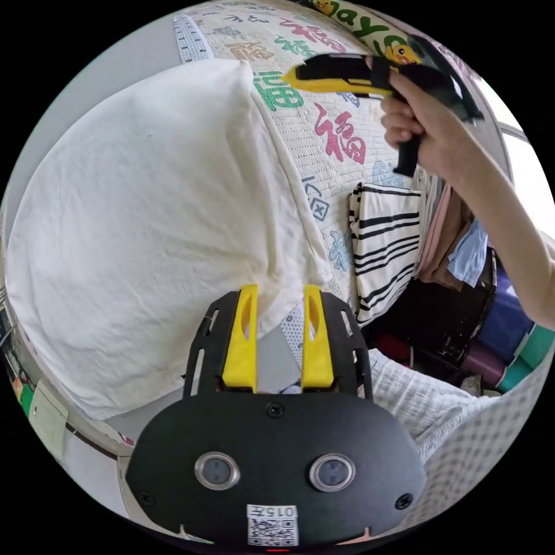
**Question:** Which lies at a shorter distance from the camera: pixel [137, 289] or pixel [247, 181]?
a: pixel [247, 181] b: pixel [137, 289]
**Answer:** b: pixel [137, 289]

**Question:** Next: depth of pixel [360, 214] minus depth of pixel [241, 145].
a: 32.9 centimetres b: 15.7 centimetres c: 69.1 centimetres d: 7.5 centimetres
**Answer:** d: 7.5 centimetres

**Question:** What is the Euclidean distance between pixel [360, 214] and pixel [239, 238]?
a: 30.3 centimetres b: 16.3 centimetres
**Answer:** b: 16.3 centimetres

